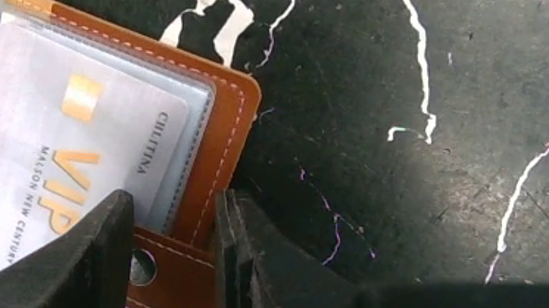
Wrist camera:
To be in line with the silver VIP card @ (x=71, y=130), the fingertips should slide 2.6 cm left.
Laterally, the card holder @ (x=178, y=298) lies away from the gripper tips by 0.1 cm right.
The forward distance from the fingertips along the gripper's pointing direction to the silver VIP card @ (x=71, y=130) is 1.5 cm.
